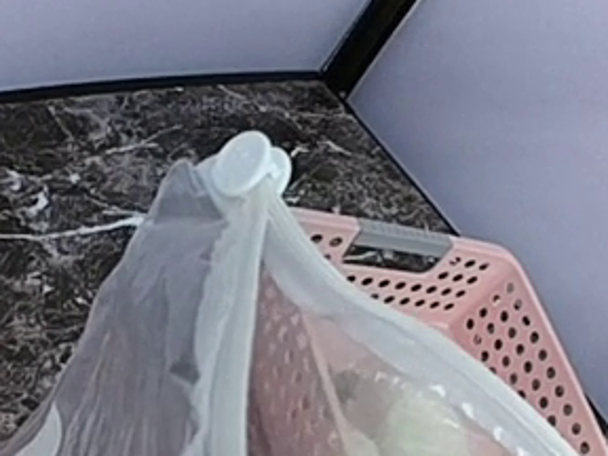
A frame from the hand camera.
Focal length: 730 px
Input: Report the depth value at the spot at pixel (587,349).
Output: It's roughly 26.5 inches from the lens.
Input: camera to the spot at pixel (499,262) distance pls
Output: The depth is 20.8 inches.
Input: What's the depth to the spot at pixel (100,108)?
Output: It's roughly 21.6 inches from the lens.
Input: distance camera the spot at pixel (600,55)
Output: I'd estimate 24.6 inches.
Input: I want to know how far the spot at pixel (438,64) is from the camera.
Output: I'd say 29.2 inches.
